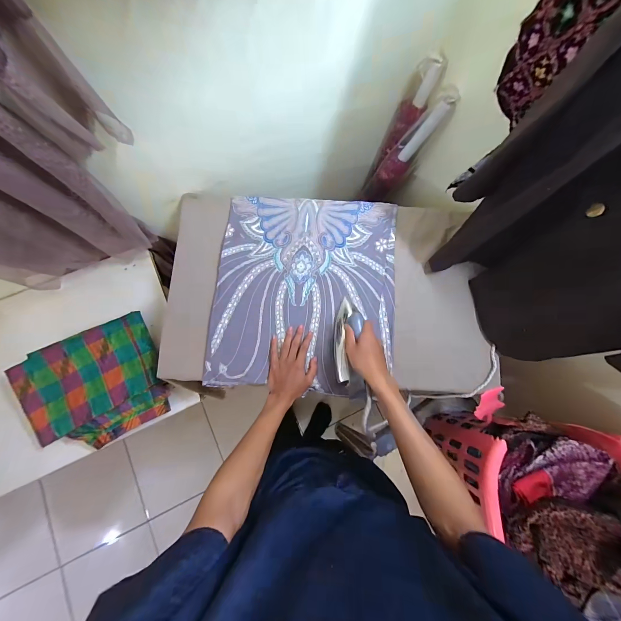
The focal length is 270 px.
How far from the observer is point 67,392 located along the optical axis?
655 mm

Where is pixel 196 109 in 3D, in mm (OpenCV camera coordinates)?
(-238, -419, 570)

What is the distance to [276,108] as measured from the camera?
0.675 m

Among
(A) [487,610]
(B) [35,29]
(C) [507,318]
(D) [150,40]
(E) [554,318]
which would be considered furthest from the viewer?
(C) [507,318]

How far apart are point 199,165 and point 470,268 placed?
2.284 ft

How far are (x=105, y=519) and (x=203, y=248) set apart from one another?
69.54 inches

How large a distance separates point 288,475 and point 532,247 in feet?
2.205

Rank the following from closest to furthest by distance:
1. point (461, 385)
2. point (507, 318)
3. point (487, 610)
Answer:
point (487, 610) → point (507, 318) → point (461, 385)

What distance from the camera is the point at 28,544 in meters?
1.242

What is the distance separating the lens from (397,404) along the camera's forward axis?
450mm

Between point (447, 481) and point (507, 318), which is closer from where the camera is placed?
point (447, 481)

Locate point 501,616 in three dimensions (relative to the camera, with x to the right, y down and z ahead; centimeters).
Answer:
(15.7, 25.2, 22.4)

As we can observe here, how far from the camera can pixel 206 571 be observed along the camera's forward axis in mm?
266

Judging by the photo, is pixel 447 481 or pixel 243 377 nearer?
pixel 447 481

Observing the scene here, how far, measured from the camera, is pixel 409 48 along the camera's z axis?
64.8 cm

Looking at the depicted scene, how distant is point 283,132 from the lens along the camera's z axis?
0.722 m

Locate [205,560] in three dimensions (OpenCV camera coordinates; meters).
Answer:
(-0.105, 0.252, 0.275)

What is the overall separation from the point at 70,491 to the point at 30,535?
0.190 meters

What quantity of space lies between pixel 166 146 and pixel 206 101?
0.126 m

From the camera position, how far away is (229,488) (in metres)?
0.362

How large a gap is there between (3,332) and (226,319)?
78.3 centimetres

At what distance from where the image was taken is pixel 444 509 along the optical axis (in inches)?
14.79
